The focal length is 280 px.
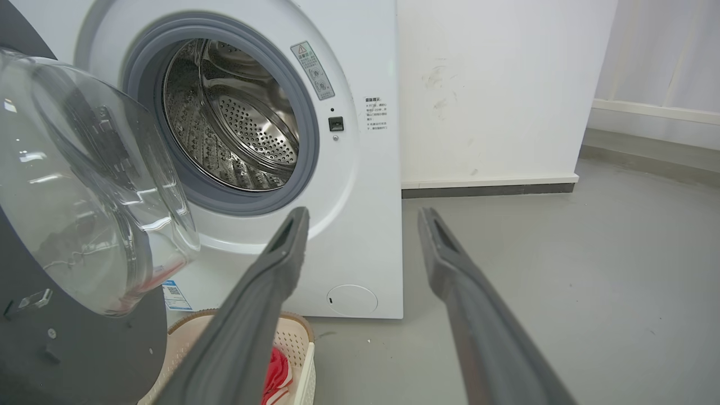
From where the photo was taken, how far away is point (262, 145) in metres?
0.890

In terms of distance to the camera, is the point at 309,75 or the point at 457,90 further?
the point at 457,90

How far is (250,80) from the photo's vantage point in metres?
0.791

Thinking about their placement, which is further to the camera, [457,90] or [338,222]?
[457,90]

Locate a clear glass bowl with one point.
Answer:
(85,197)

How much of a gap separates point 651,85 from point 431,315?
4.655 feet

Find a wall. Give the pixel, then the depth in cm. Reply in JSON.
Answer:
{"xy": [495, 84], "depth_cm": 91.6}

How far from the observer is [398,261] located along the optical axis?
21.85 inches

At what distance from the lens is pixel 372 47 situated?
364 millimetres

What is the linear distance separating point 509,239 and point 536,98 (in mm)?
484

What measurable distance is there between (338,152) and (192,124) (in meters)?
0.531

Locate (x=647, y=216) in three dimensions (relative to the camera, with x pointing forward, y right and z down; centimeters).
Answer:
(90.4, 98.9, 5.1)

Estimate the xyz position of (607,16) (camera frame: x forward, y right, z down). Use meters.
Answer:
(0.784, 0.746, -0.550)

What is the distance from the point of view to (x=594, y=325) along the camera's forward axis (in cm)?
61.3

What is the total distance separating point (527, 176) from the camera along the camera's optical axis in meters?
1.067

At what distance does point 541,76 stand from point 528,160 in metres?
0.293

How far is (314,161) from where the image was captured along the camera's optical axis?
48.4 cm

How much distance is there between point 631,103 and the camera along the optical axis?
3.943ft

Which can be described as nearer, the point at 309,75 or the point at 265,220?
the point at 309,75
